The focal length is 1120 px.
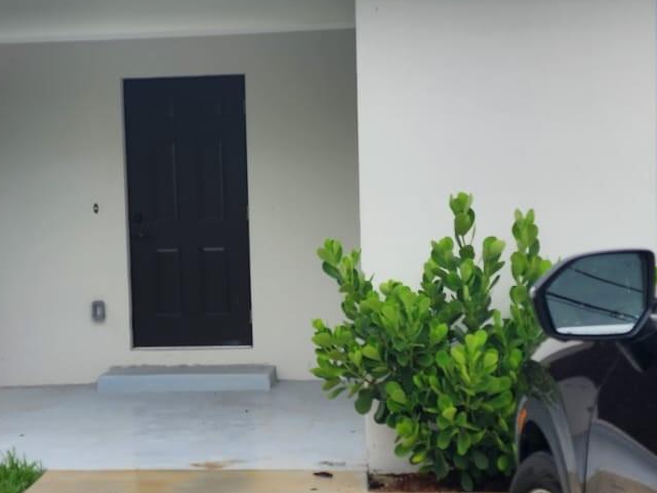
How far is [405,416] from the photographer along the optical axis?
5.51 m

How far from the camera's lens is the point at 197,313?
8801 millimetres

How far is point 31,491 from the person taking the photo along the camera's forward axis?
5.53 m

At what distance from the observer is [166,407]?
7.73 metres

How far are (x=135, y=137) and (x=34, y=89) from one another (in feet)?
2.92

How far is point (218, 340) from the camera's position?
28.8 feet

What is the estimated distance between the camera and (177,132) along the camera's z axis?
28.6 feet

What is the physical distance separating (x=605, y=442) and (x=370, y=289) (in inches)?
136

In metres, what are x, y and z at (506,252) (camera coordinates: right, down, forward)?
(0.93, 0.03, 6.00)

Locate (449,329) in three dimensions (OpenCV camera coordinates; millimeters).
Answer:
(589, 412, 5600)

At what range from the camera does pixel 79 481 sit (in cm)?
575

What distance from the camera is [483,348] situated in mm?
5504

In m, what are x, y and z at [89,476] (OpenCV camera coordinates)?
(-1.28, 1.23, 5.87)

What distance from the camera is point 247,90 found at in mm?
8636

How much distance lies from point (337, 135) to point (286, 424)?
98.6 inches
